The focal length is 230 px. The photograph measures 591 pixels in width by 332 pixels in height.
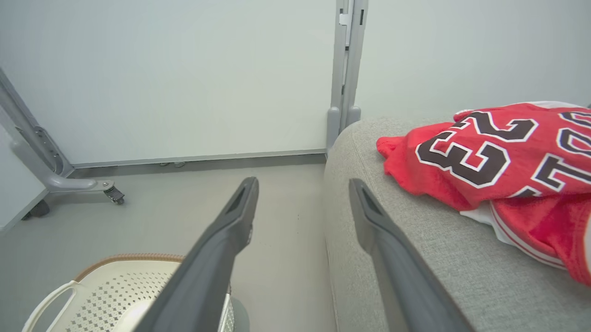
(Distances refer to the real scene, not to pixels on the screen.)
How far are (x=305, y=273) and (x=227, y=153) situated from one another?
48.7 cm

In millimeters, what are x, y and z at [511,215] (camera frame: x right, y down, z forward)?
(177, 41, 177)

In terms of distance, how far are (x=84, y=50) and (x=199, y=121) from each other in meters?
0.342

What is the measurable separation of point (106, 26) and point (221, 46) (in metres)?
0.291

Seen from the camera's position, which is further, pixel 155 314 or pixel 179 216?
pixel 179 216

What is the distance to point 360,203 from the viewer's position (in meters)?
0.091

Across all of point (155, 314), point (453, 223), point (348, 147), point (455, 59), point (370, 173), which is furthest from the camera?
point (455, 59)

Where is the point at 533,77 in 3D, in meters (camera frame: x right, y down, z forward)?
(0.779, -0.288, 0.695)

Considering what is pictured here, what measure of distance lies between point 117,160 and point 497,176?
1.012 m

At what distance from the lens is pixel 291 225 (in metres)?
0.645

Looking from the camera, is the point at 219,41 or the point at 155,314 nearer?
the point at 155,314

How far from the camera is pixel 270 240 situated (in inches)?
24.03

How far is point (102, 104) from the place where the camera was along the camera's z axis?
0.671 meters

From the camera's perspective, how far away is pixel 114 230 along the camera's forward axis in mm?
653

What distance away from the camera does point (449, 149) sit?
0.704ft

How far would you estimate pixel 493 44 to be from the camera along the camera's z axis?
2.073 ft

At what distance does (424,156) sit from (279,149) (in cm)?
61.1

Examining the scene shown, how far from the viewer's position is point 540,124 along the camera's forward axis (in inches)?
7.31

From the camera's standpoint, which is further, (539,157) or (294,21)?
(294,21)

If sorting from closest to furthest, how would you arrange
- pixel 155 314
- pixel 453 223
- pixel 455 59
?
pixel 155 314 → pixel 453 223 → pixel 455 59

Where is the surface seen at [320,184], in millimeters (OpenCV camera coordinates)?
(89, 66, 772)

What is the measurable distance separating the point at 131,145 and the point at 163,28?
0.408 meters

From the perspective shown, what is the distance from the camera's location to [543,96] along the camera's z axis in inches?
28.77
